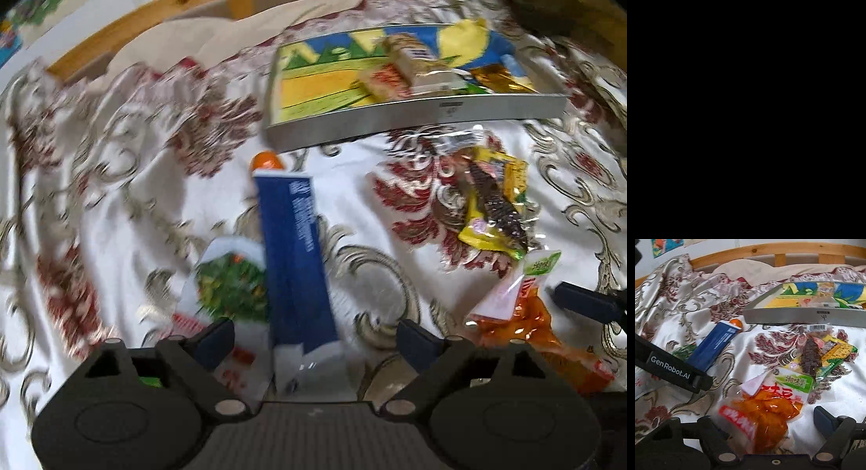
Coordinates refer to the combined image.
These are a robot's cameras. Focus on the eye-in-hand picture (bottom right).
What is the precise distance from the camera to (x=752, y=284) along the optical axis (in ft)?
2.04

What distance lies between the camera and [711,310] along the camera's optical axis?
43.0cm

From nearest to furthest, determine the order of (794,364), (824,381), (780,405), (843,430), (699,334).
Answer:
(843,430) → (780,405) → (824,381) → (794,364) → (699,334)

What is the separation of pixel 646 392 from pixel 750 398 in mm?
166

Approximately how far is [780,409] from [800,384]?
0.03m

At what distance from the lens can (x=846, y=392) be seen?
16.2cm

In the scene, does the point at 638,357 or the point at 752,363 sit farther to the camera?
the point at 752,363

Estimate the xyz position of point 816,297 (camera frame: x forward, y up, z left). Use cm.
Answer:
(29.2, 11.4, -12.6)

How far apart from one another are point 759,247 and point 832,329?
0.57 meters

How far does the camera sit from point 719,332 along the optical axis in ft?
0.96

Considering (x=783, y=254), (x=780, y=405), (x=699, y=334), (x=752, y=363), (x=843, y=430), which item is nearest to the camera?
(x=843, y=430)

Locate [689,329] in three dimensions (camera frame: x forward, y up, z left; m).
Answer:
(0.371, 0.060, 0.145)

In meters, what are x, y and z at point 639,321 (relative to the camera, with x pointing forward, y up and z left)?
(0.372, 0.096, 0.305)

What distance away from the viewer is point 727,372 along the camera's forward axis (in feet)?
0.74

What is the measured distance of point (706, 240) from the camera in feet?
2.26

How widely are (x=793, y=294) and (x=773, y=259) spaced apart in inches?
10.87

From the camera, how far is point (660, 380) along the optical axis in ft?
0.74

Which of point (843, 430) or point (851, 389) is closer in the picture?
point (843, 430)

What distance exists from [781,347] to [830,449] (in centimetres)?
21.7

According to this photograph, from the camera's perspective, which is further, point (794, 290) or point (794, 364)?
point (794, 290)

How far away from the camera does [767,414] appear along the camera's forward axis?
14.0 centimetres

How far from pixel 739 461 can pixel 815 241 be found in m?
0.83

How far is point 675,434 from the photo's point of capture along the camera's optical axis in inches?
2.75
